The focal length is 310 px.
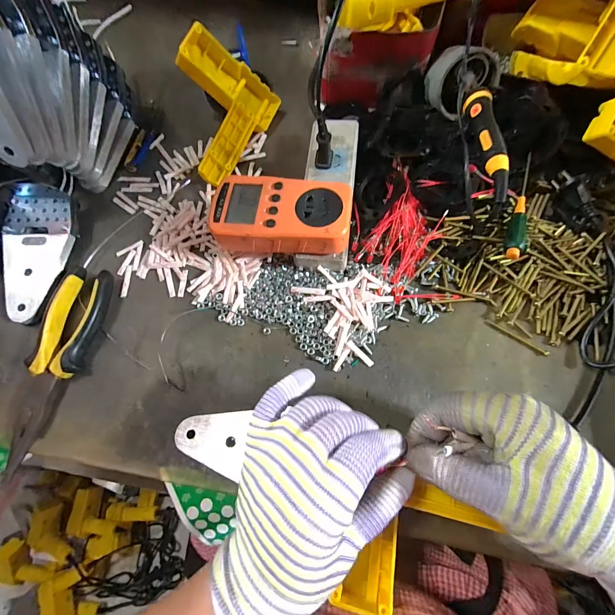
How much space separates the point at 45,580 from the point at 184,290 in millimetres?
1029

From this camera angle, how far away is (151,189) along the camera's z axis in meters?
0.362

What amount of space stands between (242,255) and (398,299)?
168 millimetres

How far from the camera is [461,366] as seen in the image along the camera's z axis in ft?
0.959

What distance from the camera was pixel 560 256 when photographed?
318 mm

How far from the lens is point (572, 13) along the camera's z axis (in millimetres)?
343

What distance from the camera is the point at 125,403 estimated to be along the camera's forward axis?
11.06 inches

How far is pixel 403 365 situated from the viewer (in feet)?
0.960

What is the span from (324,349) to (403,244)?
0.442 ft

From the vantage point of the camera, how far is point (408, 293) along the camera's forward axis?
316mm

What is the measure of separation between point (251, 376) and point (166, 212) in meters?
0.209

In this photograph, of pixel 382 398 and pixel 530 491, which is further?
pixel 382 398

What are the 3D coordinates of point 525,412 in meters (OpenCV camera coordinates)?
(0.121, 0.058, 0.172)

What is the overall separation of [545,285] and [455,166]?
152mm

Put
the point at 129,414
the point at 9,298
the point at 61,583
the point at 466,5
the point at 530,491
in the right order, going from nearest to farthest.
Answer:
the point at 530,491, the point at 129,414, the point at 9,298, the point at 466,5, the point at 61,583

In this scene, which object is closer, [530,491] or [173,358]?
[530,491]

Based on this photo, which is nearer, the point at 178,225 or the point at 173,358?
the point at 173,358

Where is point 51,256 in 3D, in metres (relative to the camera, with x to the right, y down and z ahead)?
(-0.264, -0.053, 0.319)

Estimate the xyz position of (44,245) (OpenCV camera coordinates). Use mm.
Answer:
(-271, -63, 319)

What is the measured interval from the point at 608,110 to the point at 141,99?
1.755 feet

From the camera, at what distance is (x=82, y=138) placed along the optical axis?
318 millimetres

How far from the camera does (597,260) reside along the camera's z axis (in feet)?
1.008

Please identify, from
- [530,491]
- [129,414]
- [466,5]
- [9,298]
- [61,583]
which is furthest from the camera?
[61,583]
